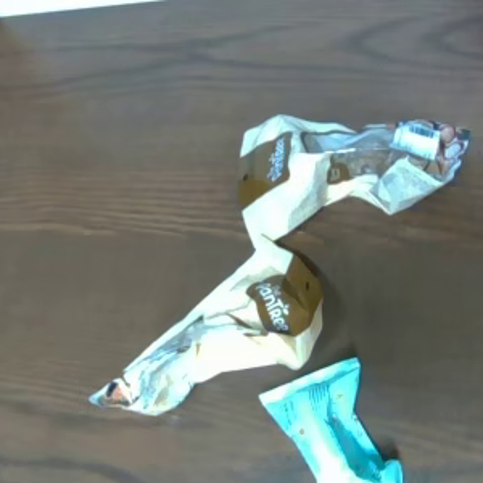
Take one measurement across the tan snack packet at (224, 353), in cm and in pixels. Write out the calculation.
Actual span ≈ 17.6 cm
Endpoints: (160, 413), (312, 273)
Span in the image = sqrt((312 - 160)^2 + (413 - 273)^2) = 207 px
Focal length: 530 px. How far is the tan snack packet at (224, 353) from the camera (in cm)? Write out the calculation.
Depth = focal length * actual span / span in the image = 530 * 17.6 / 207 = 45.1 cm
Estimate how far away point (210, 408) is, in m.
0.463
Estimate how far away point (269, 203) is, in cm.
48.7
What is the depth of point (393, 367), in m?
0.437
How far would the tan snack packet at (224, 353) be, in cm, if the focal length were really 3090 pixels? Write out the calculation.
Depth = focal length * actual span / span in the image = 3090 * 17.6 / 207 = 262.7 cm
